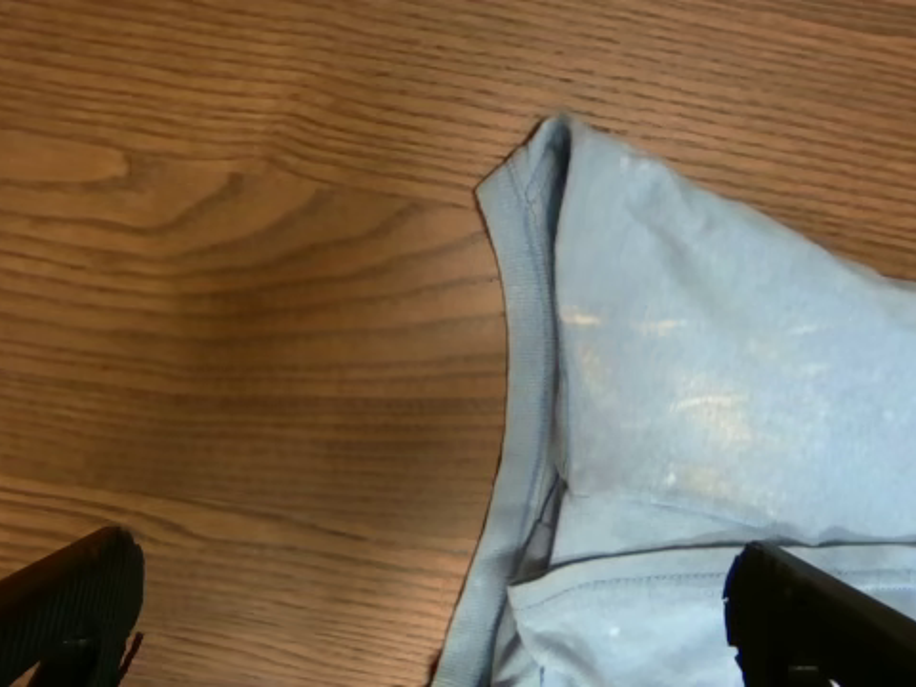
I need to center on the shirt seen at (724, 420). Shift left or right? Right
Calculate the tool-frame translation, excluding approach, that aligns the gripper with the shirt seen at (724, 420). Right 4.0 in, then down 1.9 in
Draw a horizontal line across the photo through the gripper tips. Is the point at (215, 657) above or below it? Below
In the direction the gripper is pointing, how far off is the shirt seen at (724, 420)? 4.5 in
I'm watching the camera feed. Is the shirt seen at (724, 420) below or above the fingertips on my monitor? Above
